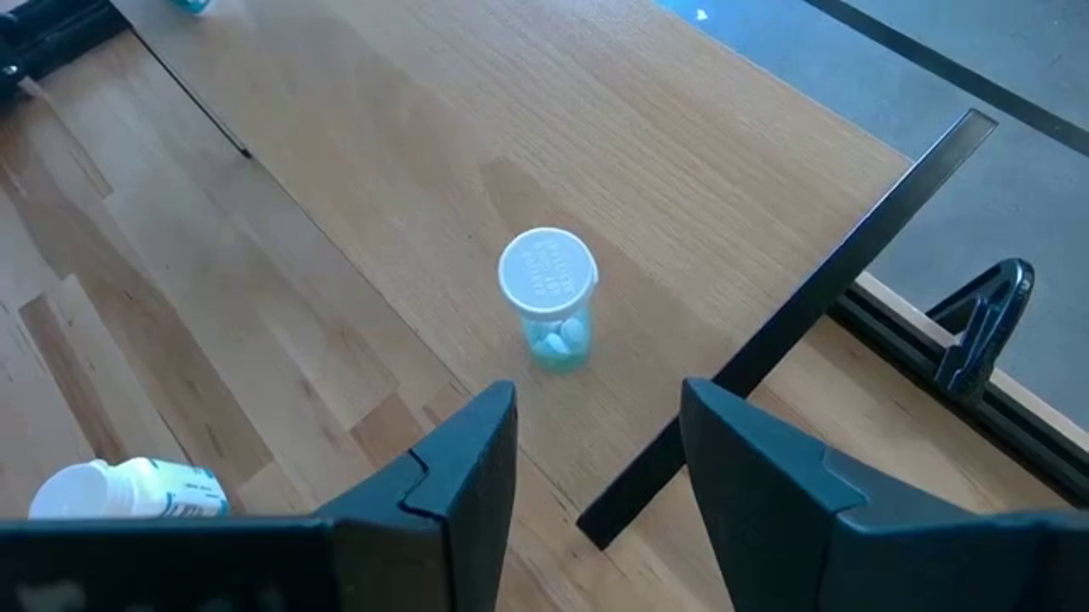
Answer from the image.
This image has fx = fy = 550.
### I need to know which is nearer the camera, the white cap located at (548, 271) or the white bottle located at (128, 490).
the white cap

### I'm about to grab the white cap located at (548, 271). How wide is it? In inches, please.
1.1 inches

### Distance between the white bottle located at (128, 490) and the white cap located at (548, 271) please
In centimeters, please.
26.2 centimeters

